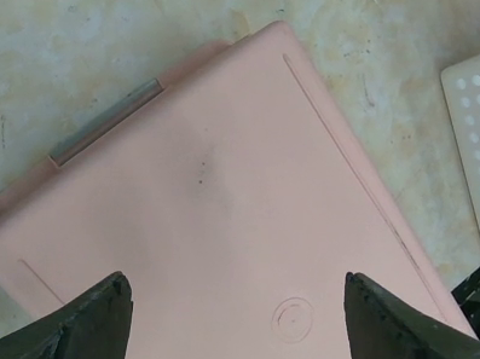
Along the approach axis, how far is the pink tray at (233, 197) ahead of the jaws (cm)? Around 8.4cm
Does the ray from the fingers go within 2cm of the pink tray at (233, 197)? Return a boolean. False
